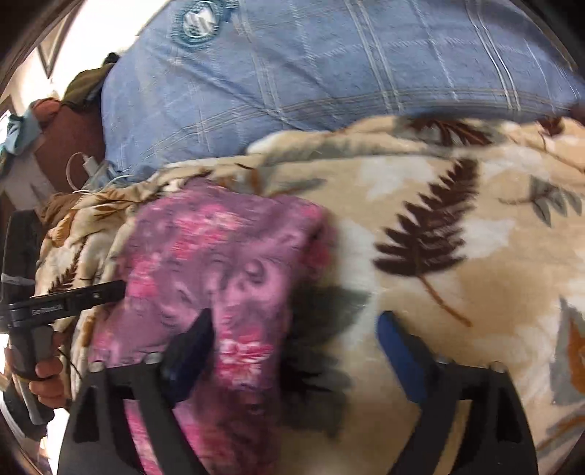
Operator: Let me know the depth of point 321,133. (Unit: inches) A rough figure will do.
Robot: ~10 inches
Operator: Locate any blanket and estimate the distance from the camera (inches).
Robot: 457,255, 4 inches
